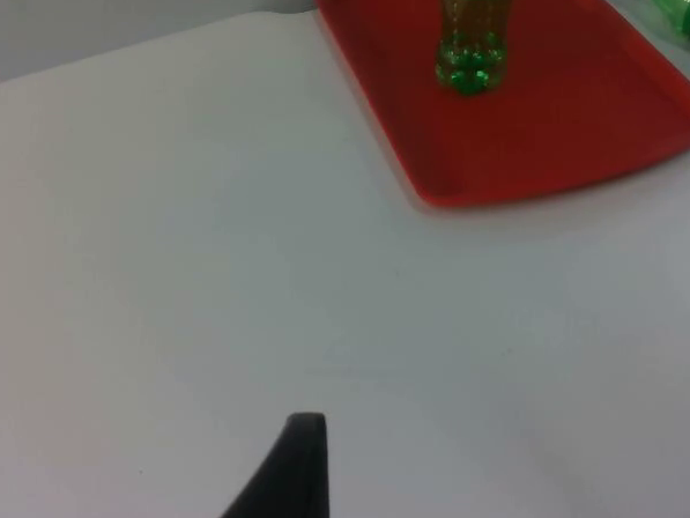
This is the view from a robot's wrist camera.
**What's the z-distance of the tray located at (572, 126) from the camera?**
59.0 cm

**Hey, which is nearer the camera, the surface at (65, 67) or the surface at (91, 239)?**
the surface at (91, 239)

**Find how much deeper the surface at (553, 24) is than the standing bottle located at (473, 32) in this image.**
10.5 cm

**What's the as-the-crow-flies distance from the standing bottle located at (473, 32) to the surface at (553, 24)?**
14.7 cm

**Which is more close to camera, the surface at (235, 36) or the surface at (119, 328)?**
the surface at (119, 328)

**what is distance between the surface at (517, 260) and the tray located at (572, 126)**
15.3 cm

**What distance is there between the surface at (235, 36) and the surface at (119, 328)?**
35.5 cm

**What distance separates the surface at (28, 260) from the camera?**
53.8 cm

